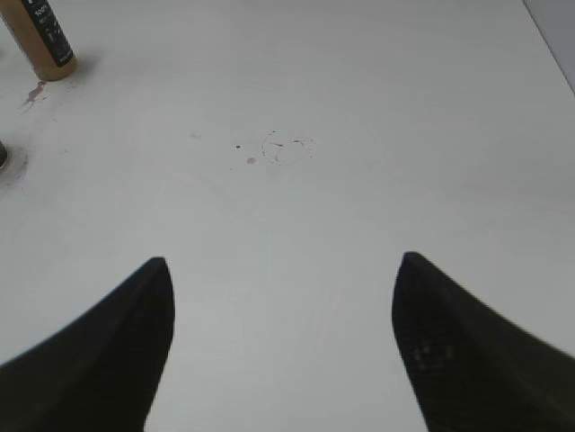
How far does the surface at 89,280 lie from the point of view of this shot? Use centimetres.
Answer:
37.4 centimeters
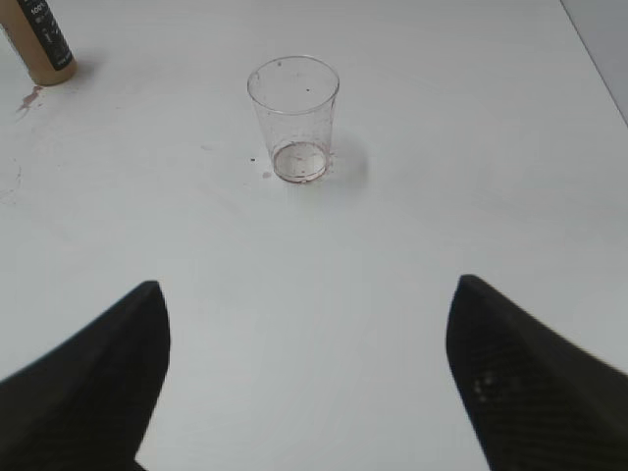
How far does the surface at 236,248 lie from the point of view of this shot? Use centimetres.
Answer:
39.7 centimeters
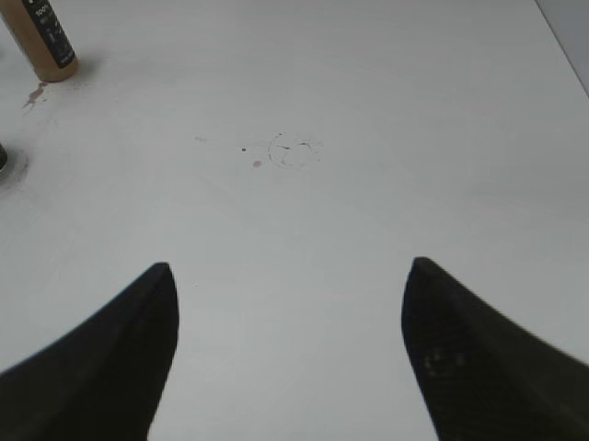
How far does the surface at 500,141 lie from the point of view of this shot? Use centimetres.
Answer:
44.0 centimeters
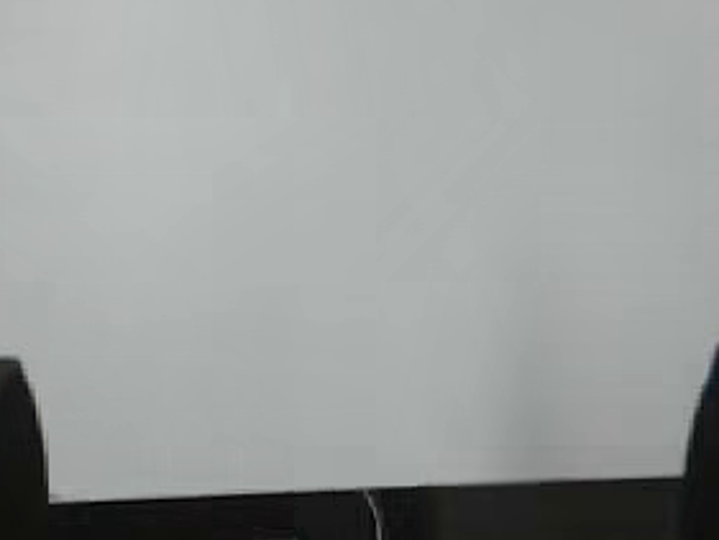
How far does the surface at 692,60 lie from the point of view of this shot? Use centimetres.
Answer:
29.3 centimeters
